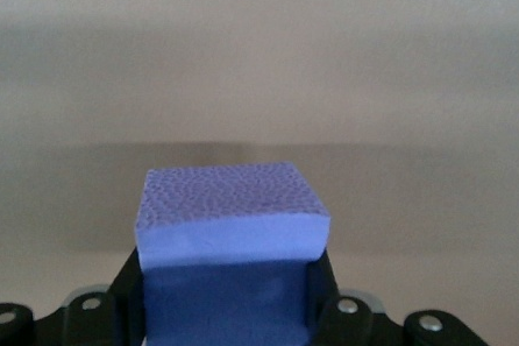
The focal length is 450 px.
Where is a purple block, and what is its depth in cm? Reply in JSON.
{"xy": [228, 234], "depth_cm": 12.4}
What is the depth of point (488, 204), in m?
0.252
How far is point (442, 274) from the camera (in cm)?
26.5
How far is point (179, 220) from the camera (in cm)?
12.2
